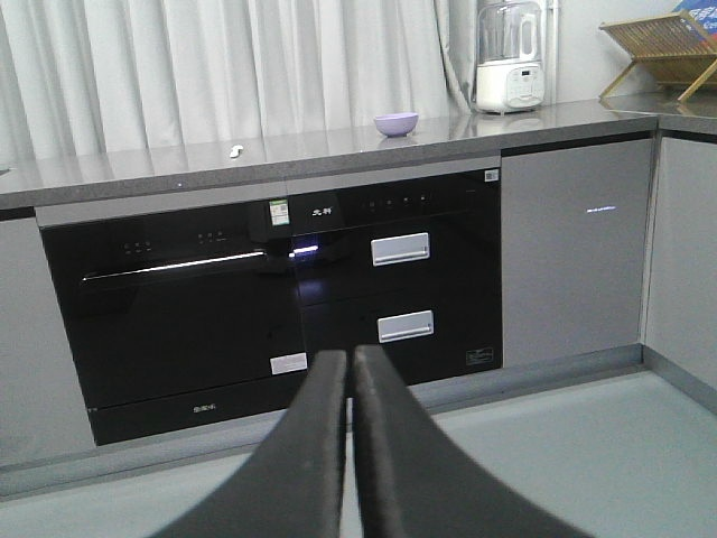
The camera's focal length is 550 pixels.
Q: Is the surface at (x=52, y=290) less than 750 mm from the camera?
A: no
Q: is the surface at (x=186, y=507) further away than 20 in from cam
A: yes
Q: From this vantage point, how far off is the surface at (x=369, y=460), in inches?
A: 3.6 in
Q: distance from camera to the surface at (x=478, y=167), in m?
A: 1.496 m
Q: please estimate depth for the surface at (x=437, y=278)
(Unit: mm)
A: 1571 mm
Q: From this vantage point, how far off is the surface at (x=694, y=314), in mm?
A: 1545 mm
